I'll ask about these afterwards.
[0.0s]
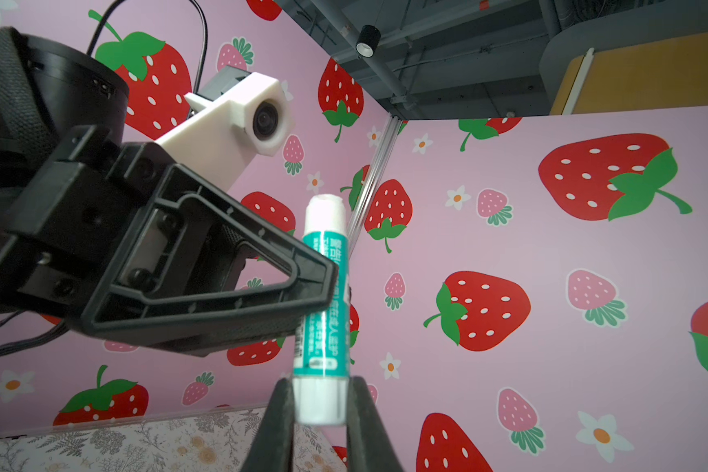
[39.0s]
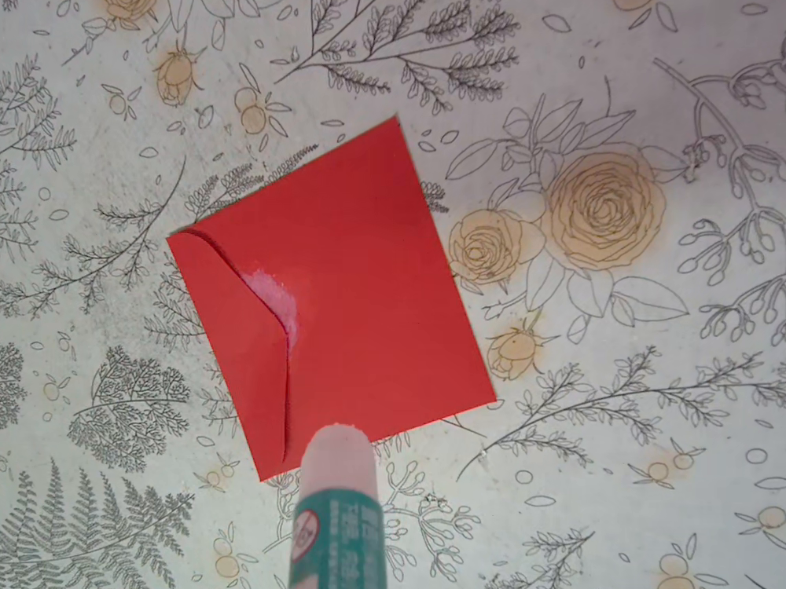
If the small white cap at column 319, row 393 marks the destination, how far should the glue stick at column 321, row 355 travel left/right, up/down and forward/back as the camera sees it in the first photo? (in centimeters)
Left by 0.1 cm; down by 0.9 cm; back by 0.4 cm.
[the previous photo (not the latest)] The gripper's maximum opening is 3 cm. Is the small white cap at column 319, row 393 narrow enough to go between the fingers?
Yes.
